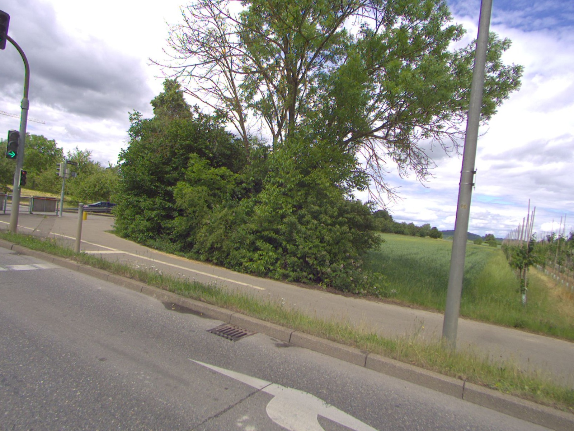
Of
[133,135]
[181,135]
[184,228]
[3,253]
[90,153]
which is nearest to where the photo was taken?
[3,253]

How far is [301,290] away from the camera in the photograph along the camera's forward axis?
399 inches

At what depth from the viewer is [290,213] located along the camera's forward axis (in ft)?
37.9

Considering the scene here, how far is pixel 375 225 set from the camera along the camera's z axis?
12.1 m

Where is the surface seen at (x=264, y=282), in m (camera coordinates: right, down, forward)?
(-0.65, 1.88, 10.26)

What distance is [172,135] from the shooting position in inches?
655

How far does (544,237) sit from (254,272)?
108ft

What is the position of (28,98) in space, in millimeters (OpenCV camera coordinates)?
(-8046, -3485, 10805)

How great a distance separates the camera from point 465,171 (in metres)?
5.04

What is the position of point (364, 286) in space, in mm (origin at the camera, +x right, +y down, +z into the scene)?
(2450, 2180, 11276)

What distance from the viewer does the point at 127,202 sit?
15.4m

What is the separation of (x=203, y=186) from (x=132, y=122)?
6.17 m

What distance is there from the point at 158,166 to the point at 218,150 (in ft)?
9.52

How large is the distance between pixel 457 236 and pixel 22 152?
1218 cm

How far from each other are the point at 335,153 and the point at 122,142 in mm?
11063

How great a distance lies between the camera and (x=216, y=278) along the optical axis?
974 cm

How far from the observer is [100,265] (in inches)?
278

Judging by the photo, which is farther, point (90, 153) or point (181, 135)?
point (90, 153)

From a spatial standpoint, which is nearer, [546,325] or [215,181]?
[546,325]

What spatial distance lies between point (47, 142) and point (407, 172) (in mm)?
67384

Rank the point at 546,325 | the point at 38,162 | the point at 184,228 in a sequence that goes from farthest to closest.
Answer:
the point at 38,162 → the point at 184,228 → the point at 546,325

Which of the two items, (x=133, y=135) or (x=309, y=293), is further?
(x=133, y=135)

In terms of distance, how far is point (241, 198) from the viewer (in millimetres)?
15323
